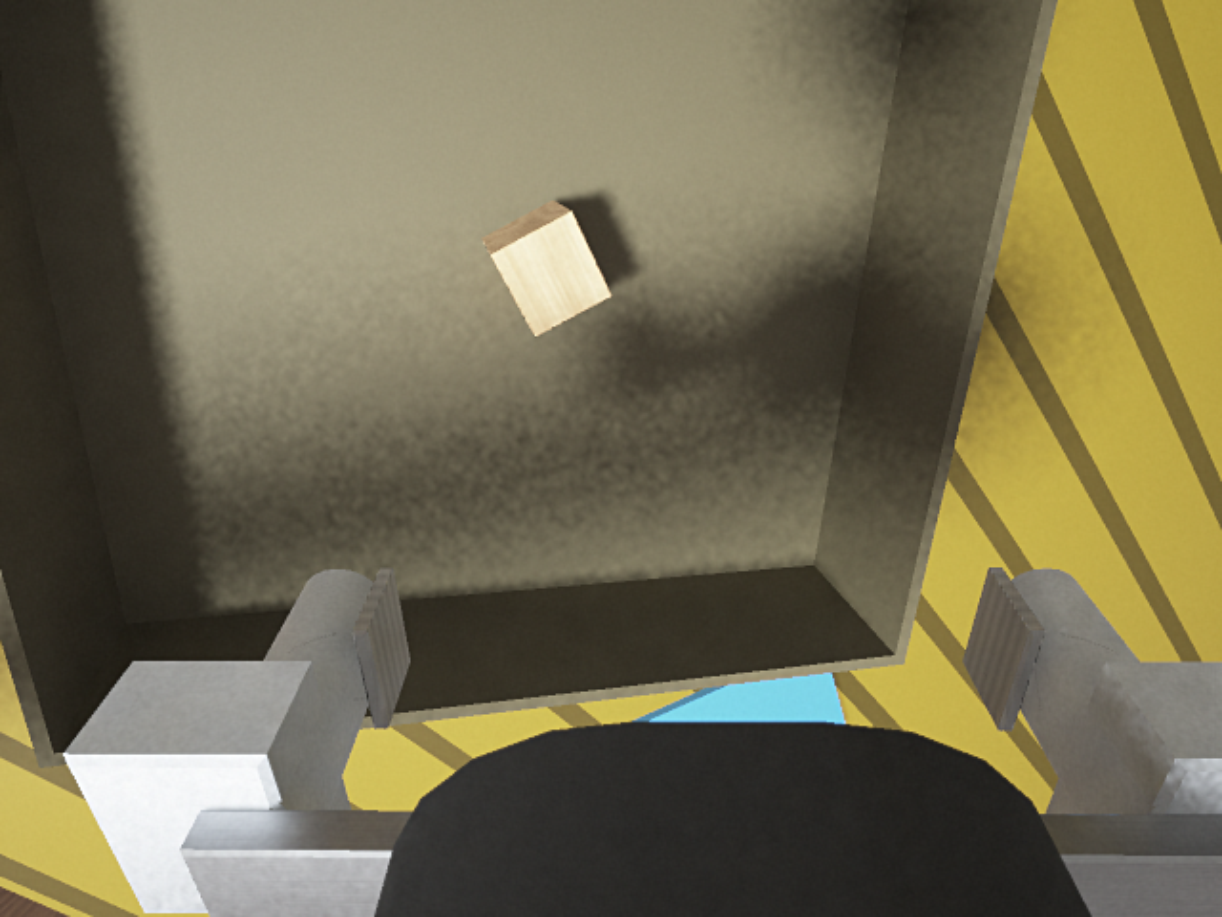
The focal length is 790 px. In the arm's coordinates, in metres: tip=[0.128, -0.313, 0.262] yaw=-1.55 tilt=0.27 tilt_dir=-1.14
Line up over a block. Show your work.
Block: at (547, 266)
Spot straight below the gripper: (535, 343)
Gap right in the picture ≈ 0.001 m
Gap up in the picture ≈ 0.034 m
Picture right, in the arm's axes = (cos(yaw), sin(yaw)) = (cos(-1.55), sin(-1.55)) = (0.021, -1.000)
Picture up, in the arm's axes = (-sin(yaw), cos(yaw)) = (1.000, 0.021)
Move = gap right × picture right + gap up × picture up = 0.001 × (0.021, -1.000) + 0.034 × (1.000, 0.021) = (0.034, 0.000) m
New position = tip + move = (0.128, -0.313) + (0.034, 0.000) = (0.162, -0.313) m
Distance to move = √(0.034² + 0.000²) = 0.034 m
Lined up before the move (within 0.02 m)? 0.034 ≥ 0.02, so no
